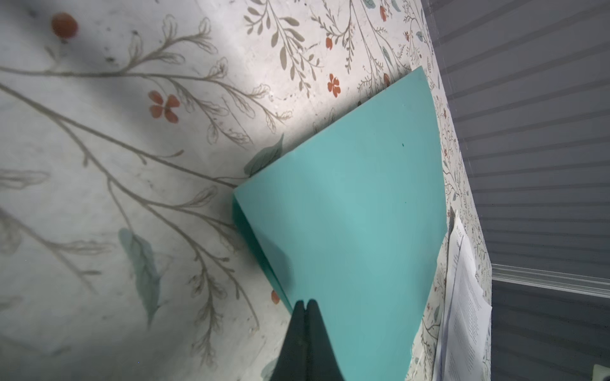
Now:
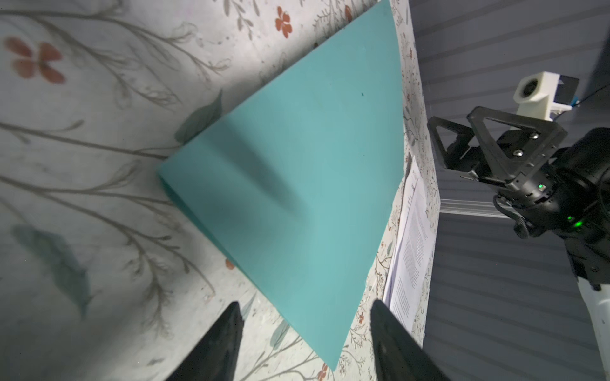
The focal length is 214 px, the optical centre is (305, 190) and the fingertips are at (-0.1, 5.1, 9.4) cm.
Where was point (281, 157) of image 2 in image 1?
[330, 194]
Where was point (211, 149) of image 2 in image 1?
[273, 181]
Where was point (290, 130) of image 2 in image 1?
[339, 171]
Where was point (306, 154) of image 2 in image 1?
[352, 195]
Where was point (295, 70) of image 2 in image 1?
[344, 122]
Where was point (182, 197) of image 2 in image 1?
[249, 222]
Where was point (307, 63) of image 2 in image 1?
[354, 116]
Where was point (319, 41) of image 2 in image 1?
[362, 100]
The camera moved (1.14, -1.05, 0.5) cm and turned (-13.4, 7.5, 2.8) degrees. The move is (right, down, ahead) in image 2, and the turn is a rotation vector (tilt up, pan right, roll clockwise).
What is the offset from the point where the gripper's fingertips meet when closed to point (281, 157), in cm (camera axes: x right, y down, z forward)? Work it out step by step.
Match in image 1: (330, 194)
Lens distortion: small
With the camera's turn undone = (330, 194) rotated by (13.4, -7.5, -2.8) degrees = (301, 143)
Shift in x = 301 - 281 = 20 px
Pixels from centre = 301 - 305 = -4 px
Depth = (focal length * move right - pixels from centre * move ahead) / shift = (214 * 1.14 - (-4) * 0.5) / 20 = (243.96 - (-2)) / 20 = 245.96 / 20 = 12.3 cm
Right of the camera = (x - centre x) * depth / focal length = (281 - 305) * 12.3 / 214 = -1.4 cm
Down from the camera = (y - centre y) * depth / focal length = (157 - 190) * 12.3 / 214 = -1.9 cm
Offset = (right, down, depth) - fingertips = (-1.4, -1.9, 12.3) - (-0.1, 5.1, 9.4) = (-1.3, -7.0, 2.9) cm
Between the fingers? no
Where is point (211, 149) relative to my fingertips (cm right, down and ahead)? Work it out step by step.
Match in image 1: (273, 181)
Lens distortion: small
With the camera's turn undone = (273, 181) rotated by (13.4, -7.5, -2.8) degrees = (240, 131)
Shift in x = 240 - 211 = 29 px
Pixels from centre = 240 - 305 = -65 px
Depth = (focal length * move right - pixels from centre * move ahead) / shift = (214 * 1.14 - (-65) * 0.5) / 29 = (243.96 - (-32.5)) / 29 = 276.46 / 29 = 9.5 cm
Right of the camera = (x - centre x) * depth / focal length = (211 - 305) * 9.5 / 214 = -4.2 cm
Down from the camera = (y - centre y) * depth / focal length = (149 - 190) * 9.5 / 214 = -1.8 cm
Offset = (right, down, depth) - fingertips = (-4.2, -1.8, 9.5) - (-0.1, 5.1, 9.4) = (-4.1, -6.9, 0.1) cm
Between the fingers? no
